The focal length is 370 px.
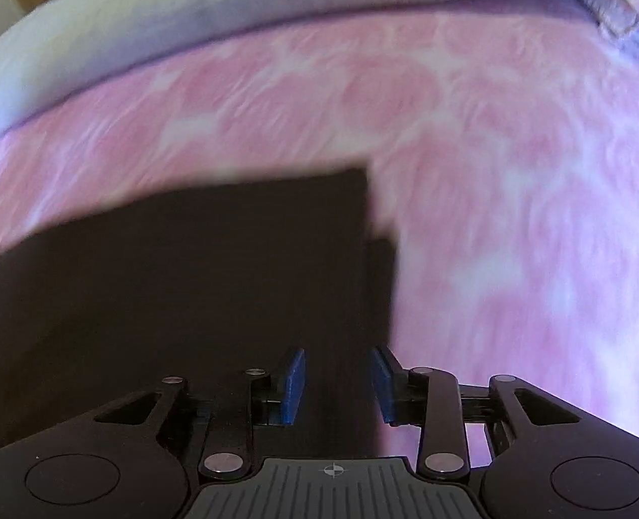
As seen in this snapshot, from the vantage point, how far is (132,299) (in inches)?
10.24

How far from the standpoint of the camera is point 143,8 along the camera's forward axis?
388 millimetres

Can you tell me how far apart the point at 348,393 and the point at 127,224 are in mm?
239

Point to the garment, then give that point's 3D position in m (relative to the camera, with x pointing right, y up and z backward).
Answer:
[173, 278], at (-0.109, -0.014, -0.261)

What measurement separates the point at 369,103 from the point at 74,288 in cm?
31.3

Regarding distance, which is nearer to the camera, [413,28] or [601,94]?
[601,94]

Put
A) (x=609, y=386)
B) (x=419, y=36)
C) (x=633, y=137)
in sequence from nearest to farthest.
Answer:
(x=609, y=386)
(x=633, y=137)
(x=419, y=36)

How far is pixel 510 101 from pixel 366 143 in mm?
142

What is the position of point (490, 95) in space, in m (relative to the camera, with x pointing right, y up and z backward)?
(0.154, 0.149, -0.286)

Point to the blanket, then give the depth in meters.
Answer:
(536,178), 0.235 meters

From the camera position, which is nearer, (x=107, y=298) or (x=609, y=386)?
(x=609, y=386)

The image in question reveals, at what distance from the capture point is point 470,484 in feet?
0.168

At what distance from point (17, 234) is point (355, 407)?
438mm

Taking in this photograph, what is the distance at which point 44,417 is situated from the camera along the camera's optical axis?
8.89 inches

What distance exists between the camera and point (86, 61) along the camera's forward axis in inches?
16.64

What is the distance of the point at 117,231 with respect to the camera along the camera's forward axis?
0.299m

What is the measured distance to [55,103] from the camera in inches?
18.66

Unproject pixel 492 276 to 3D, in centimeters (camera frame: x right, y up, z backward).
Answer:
(10.7, -1.0, -21.0)

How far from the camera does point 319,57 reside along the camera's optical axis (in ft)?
1.164
